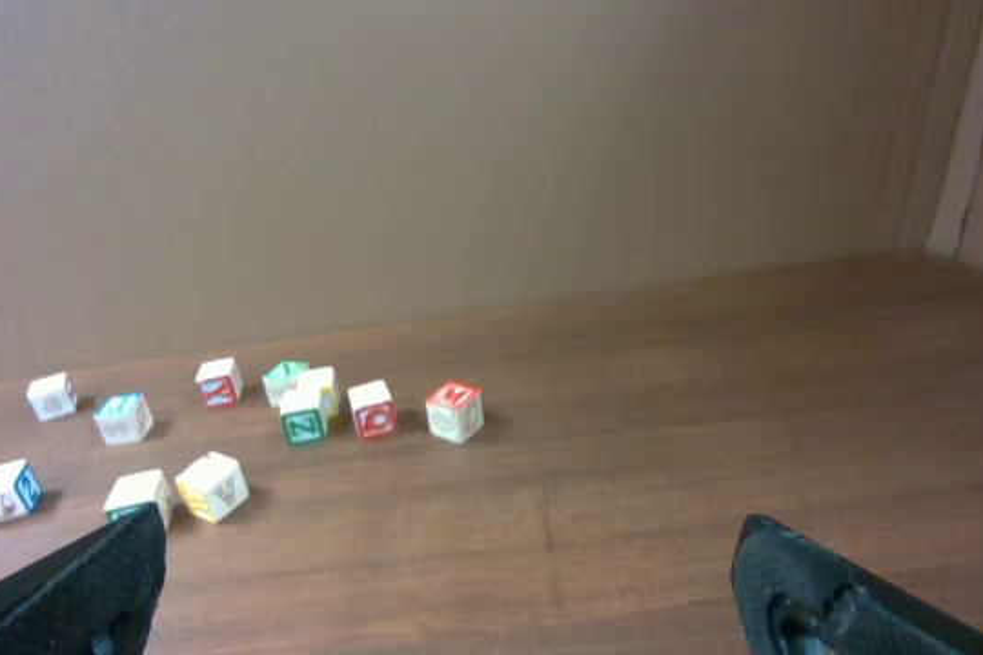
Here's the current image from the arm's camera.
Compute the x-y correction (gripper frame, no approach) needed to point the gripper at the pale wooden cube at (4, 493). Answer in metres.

Left by 0.309 m, then down by 0.202 m

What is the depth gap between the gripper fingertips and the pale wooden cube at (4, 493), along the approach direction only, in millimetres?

245 mm

